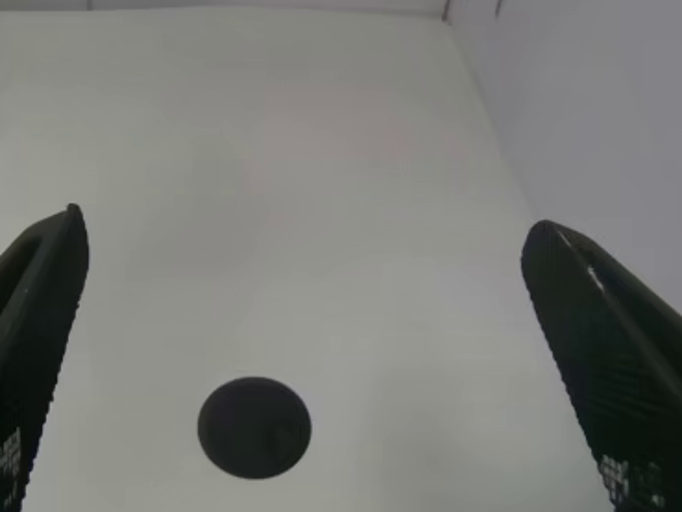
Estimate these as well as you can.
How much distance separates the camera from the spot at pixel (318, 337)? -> About 14.0 in
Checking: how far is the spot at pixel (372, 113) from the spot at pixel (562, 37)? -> About 6.4 in
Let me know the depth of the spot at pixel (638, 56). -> About 14.2 in
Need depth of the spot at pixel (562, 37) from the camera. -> About 17.4 in
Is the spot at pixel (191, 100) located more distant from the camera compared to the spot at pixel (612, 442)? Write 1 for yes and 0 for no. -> 1
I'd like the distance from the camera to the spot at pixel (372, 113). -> About 21.2 in
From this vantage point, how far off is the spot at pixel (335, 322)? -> About 14.4 in
